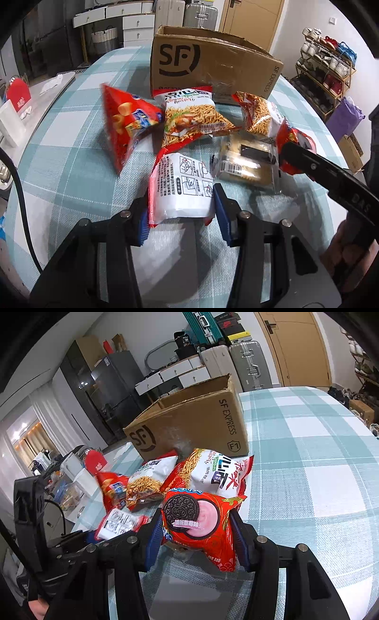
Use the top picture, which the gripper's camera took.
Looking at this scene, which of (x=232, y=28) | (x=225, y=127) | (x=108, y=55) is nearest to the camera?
(x=225, y=127)

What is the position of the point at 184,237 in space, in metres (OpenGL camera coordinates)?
(-0.001, -0.075, -0.108)

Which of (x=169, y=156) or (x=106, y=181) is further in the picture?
(x=106, y=181)

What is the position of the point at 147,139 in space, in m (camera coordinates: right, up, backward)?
(-0.043, 0.011, -0.164)

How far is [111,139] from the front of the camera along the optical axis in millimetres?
121

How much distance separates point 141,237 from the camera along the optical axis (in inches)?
2.41

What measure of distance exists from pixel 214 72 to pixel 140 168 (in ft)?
0.539

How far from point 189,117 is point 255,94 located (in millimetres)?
161

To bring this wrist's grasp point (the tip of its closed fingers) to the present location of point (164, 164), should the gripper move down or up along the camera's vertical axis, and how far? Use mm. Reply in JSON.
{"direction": "up", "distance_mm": 24}

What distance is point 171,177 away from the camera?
0.300 ft

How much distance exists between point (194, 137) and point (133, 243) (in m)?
0.100

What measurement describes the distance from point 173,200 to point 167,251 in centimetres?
5.8

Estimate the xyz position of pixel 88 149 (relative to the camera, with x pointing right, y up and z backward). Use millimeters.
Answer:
(-114, 0, -145)

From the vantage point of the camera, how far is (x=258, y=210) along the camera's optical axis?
0.124 metres

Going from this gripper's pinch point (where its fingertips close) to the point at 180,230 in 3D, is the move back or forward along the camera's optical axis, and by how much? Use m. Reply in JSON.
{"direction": "back", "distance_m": 0.019}

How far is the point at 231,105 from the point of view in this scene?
0.231 meters

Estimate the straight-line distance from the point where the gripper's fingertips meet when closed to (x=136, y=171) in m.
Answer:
0.050

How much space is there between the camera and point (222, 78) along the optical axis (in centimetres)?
19.6

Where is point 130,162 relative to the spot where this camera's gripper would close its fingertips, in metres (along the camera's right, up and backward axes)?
(-0.056, 0.021, -0.013)

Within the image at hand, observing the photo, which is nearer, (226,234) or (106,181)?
(226,234)

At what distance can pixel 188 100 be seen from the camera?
0.150 m

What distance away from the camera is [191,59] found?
6.74 inches

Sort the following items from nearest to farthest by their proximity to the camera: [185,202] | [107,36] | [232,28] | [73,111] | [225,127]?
[185,202] < [225,127] < [73,111] < [107,36] < [232,28]

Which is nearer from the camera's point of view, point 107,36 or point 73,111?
point 73,111

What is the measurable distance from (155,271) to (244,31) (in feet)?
8.478

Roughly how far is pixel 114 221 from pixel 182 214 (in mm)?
41

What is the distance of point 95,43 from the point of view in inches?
44.23
